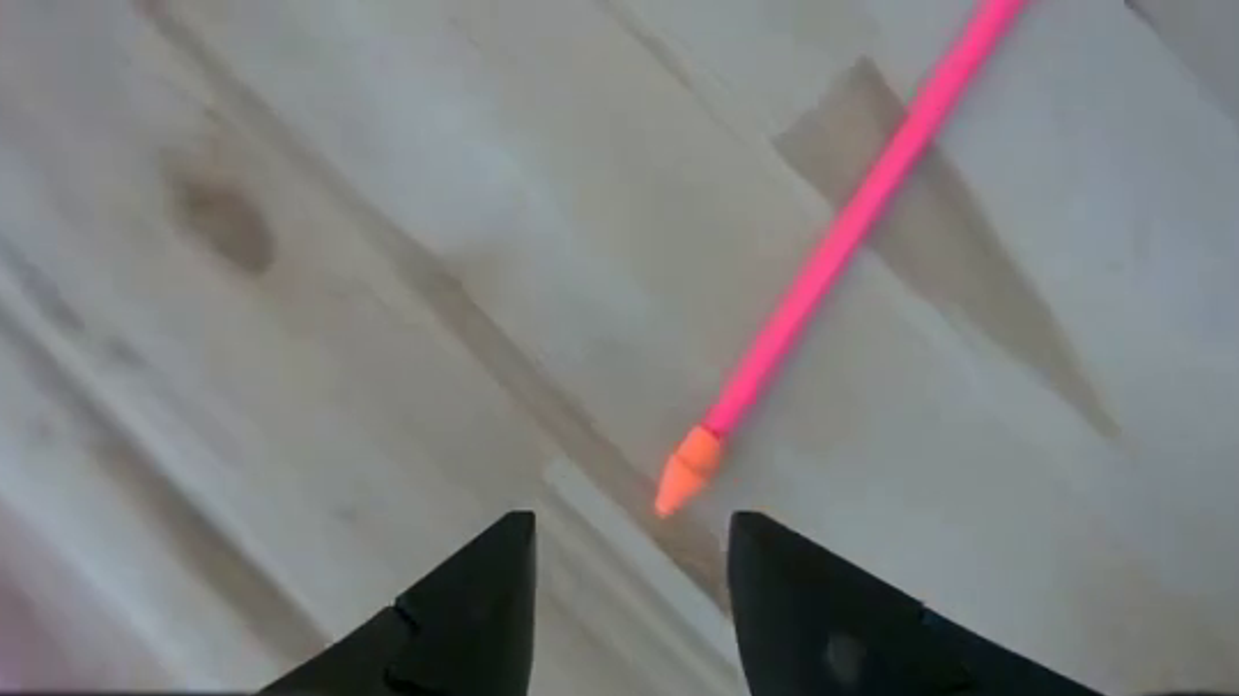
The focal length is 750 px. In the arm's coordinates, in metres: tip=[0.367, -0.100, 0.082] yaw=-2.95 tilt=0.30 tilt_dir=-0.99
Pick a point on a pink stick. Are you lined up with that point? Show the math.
Pink stick: pixel (957, 67)
Spot straight below the gripper: (657, 467)
Offset right in the picture ≈ 0.075 m
Offset up in the picture ≈ 0.102 m
Picture right, in the arm's axes = (cos(yaw), sin(yaw)) = (cos(-2.95), sin(-2.95)) = (-0.982, -0.190)
Picture up, in the arm's axes = (-sin(yaw), cos(yaw)) = (0.190, -0.982)
Move = offset right · picture right + offset up · picture up = 0.075 · (-0.982, -0.190) + 0.102 · (0.190, -0.982) = (-0.054, -0.114) m
Goal = tip + move = (0.367, -0.100) + (-0.054, -0.114) = (0.313, -0.214) m
Distance to move = √((-0.054)² + (-0.114)²) = 0.126 m
Lined up (within 0.02 m)? 0.126 ≥ 0.02, so no
